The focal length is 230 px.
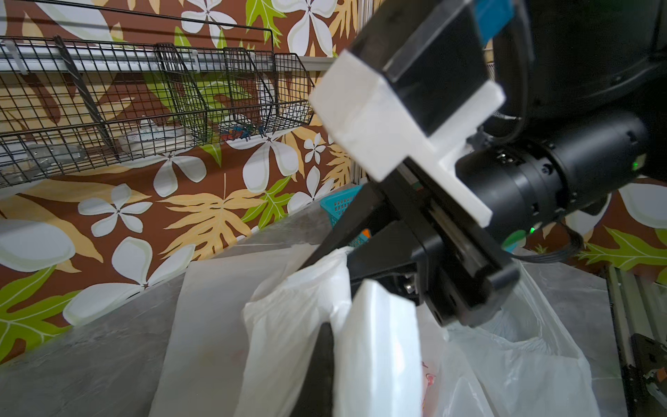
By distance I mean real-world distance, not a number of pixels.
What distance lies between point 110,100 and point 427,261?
20.02 inches

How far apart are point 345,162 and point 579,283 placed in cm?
70.3

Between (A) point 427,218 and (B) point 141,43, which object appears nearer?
(A) point 427,218

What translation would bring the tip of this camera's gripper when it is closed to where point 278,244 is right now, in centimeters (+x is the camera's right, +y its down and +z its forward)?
(-13.7, 4.1, 50.4)

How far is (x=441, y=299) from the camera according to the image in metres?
0.132

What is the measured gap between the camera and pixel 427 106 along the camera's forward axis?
2.64 inches

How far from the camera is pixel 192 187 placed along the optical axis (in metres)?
0.511

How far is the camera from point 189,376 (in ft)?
1.083

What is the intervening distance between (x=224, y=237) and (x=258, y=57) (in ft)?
1.343

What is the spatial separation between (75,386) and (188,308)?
0.154m

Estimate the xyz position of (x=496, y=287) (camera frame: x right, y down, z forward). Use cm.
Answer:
(6.6, 3.1, 9.4)

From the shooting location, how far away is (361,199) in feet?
0.460

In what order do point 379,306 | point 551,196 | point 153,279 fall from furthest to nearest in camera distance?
point 153,279 > point 551,196 > point 379,306

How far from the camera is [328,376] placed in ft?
0.218

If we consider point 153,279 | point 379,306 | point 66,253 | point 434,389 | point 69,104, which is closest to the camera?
point 379,306

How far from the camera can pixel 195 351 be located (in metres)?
0.358

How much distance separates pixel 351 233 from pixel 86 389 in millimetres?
465

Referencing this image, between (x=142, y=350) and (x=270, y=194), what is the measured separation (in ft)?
1.356

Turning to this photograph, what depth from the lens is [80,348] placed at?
37.5 cm

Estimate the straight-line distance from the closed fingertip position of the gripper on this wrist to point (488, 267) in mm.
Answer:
71

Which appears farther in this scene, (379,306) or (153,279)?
(153,279)

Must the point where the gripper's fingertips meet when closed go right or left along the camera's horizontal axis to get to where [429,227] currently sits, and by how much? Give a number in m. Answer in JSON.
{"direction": "right", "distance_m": 0.047}

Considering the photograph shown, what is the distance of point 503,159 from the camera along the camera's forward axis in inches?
4.98

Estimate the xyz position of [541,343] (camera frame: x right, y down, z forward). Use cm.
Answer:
(30.0, 18.5, 33.4)

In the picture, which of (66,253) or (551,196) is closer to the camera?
(551,196)

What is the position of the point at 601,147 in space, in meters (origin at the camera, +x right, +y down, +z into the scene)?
(0.135, -0.028, 0.117)

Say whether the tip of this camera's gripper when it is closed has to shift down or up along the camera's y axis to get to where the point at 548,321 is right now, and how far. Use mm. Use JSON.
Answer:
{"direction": "down", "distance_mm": 107}
